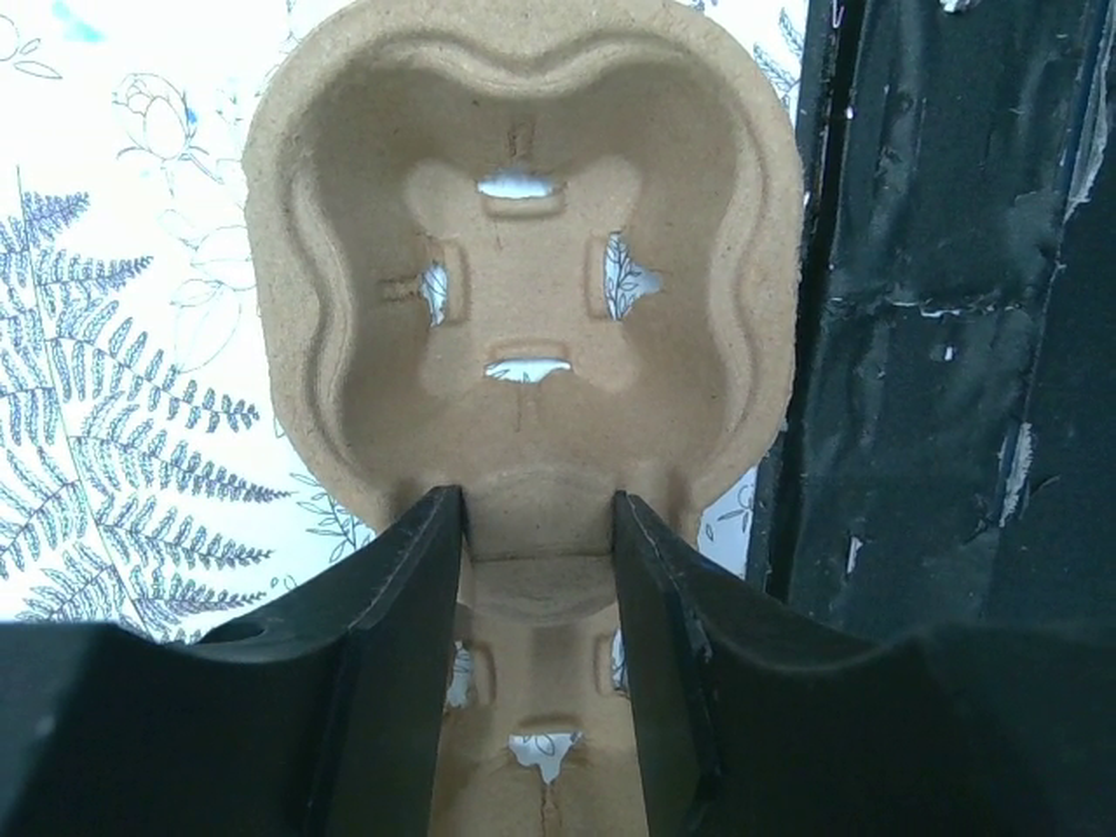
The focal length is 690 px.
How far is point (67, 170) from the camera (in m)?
0.159
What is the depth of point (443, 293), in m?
0.172
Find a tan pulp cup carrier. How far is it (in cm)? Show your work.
Pixel: (630, 103)
Endpoints: (279, 418), (780, 418)
Span in pixels = 780 - 279 = 501 px
Actual span ≈ 10.2 cm
Depth = focal length × actual span / span in pixels = 690 × 10.2 / 501 = 14.0 cm
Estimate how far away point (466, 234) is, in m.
0.169
